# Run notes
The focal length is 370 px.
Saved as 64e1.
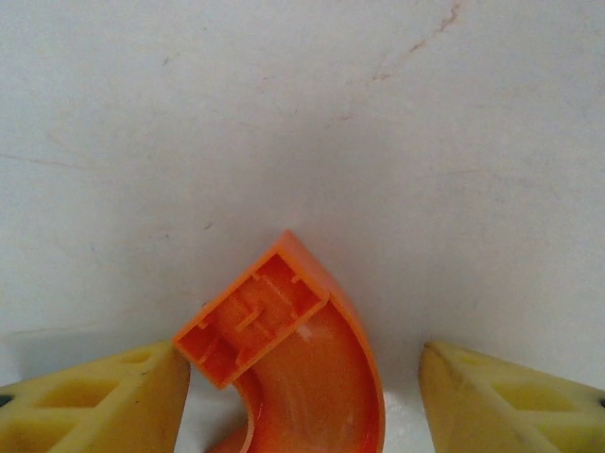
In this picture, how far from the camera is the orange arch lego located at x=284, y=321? 78 millimeters
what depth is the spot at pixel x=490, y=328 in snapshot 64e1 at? 92 millimeters
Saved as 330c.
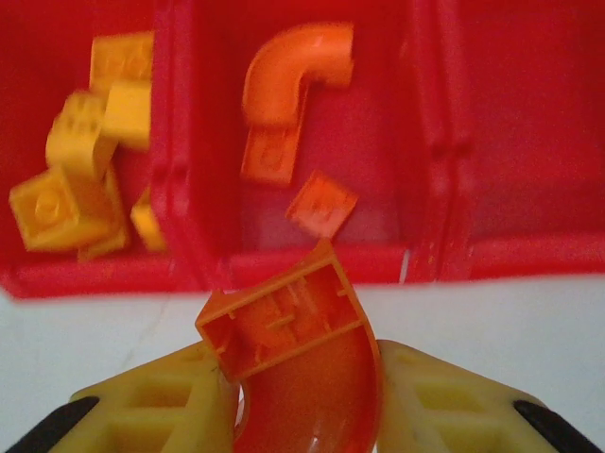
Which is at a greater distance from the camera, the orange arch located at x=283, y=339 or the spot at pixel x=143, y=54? the spot at pixel x=143, y=54
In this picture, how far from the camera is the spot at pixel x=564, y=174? 219 millimeters
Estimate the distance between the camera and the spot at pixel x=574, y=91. 225 millimeters
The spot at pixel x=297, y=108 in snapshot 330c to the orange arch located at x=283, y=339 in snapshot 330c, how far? 167 millimeters
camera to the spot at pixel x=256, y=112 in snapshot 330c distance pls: 219 millimeters
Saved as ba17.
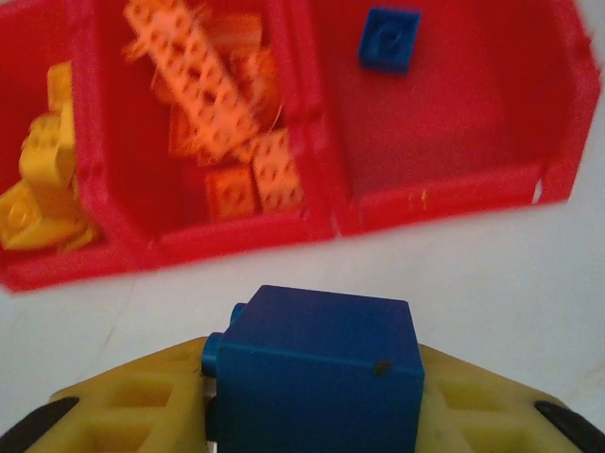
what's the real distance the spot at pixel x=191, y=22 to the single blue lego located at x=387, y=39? 118 millimeters
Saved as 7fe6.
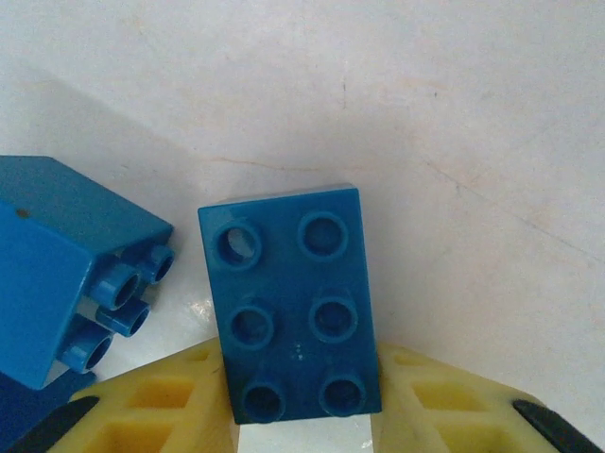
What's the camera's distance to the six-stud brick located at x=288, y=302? 73 millimeters
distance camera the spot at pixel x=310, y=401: 75 millimeters
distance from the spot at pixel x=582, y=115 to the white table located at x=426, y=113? 34 millimeters
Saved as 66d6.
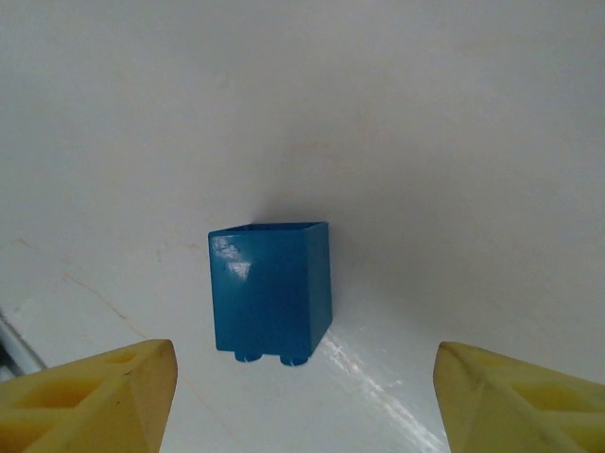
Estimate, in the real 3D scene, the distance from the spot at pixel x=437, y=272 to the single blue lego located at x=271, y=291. 57 millimeters
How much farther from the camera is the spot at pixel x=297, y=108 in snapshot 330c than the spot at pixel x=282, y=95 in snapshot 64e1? 132 millimeters
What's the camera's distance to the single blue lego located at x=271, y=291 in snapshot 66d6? 111 millimeters
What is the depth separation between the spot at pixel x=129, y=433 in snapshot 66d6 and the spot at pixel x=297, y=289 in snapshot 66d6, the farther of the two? 37 millimeters
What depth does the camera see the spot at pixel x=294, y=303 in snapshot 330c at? 78 millimeters
